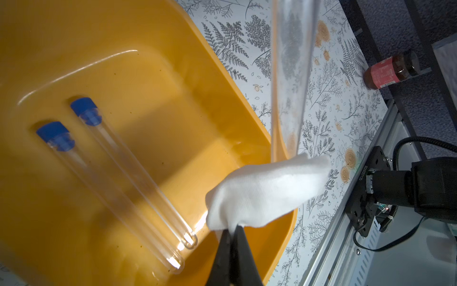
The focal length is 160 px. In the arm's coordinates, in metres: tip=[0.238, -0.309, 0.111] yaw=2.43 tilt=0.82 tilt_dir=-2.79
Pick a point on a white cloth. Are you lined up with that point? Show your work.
White cloth: pixel (260, 192)
Going straight down, the gripper lands at: (192, 210)
Gap right in the image ≈ 0.010 m
Gap up in the image ≈ 0.022 m
Image right, in the arm's axes = (cos(yaw), sin(yaw)) = (cos(2.43), sin(2.43)) = (-0.757, 0.653)
Image up, in the arm's axes = (-sin(yaw), cos(yaw)) = (-0.653, -0.757)
Move = gap right * image right + gap up * image up = 0.010 * (-0.757, 0.653) + 0.022 * (-0.653, -0.757) = (-0.022, -0.010) m
Goal = tip + move = (0.238, -0.309) + (-0.022, -0.010) = (0.216, -0.319) m
Length of the move = sqrt((-0.022)^2 + (-0.010)^2) = 0.024 m
Lined up (within 0.02 m)? 0.024 >= 0.02, so no
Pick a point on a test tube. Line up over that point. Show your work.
Test tube: pixel (83, 105)
Going straight down, the gripper lands at: (192, 210)
Gap right in the image ≈ -0.098 m
Gap up in the image ≈ 0.083 m
Image right, in the arm's axes = (cos(yaw), sin(yaw)) = (cos(2.43), sin(2.43)) = (-0.757, 0.653)
Image up, in the arm's axes = (-sin(yaw), cos(yaw)) = (-0.653, -0.757)
Move = gap right * image right + gap up * image up = -0.098 * (-0.757, 0.653) + 0.083 * (-0.653, -0.757) = (0.020, -0.127) m
Goal = tip + move = (0.238, -0.309) + (0.020, -0.127) = (0.258, -0.436) m
Length of the move = sqrt(0.020^2 + (-0.127)^2) = 0.129 m
Lined up before the move (within 0.02 m)? 0.129 >= 0.02, so no
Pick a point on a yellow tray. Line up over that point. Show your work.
Yellow tray: pixel (129, 54)
Going straight down, the gripper lands at: (192, 210)
Gap right in the image ≈ -0.074 m
Gap up in the image ≈ 0.144 m
Image right, in the arm's axes = (cos(yaw), sin(yaw)) = (cos(2.43), sin(2.43)) = (-0.757, 0.653)
Image up, in the arm's axes = (-sin(yaw), cos(yaw)) = (-0.653, -0.757)
Move = gap right * image right + gap up * image up = -0.074 * (-0.757, 0.653) + 0.144 * (-0.653, -0.757) = (-0.038, -0.157) m
Goal = tip + move = (0.238, -0.309) + (-0.038, -0.157) = (0.200, -0.466) m
Length of the move = sqrt((-0.038)^2 + (-0.157)^2) = 0.162 m
Lined up before the move (within 0.02 m)? 0.162 >= 0.02, so no
